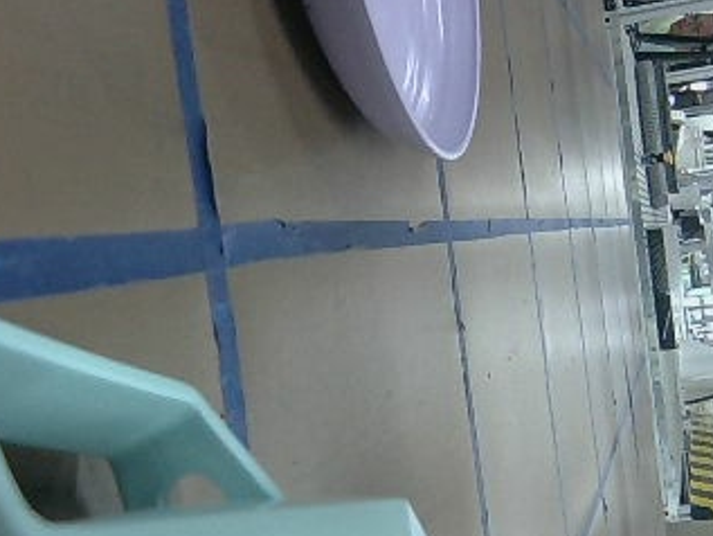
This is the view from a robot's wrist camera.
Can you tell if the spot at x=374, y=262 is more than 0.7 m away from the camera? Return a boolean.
false
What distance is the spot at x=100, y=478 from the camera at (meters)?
The depth is 0.183 m.
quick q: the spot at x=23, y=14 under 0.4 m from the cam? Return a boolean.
true
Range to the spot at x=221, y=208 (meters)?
Roughly 0.247 m.
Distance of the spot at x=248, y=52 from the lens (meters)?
The camera is 0.275 m from the spot at x=248, y=52.
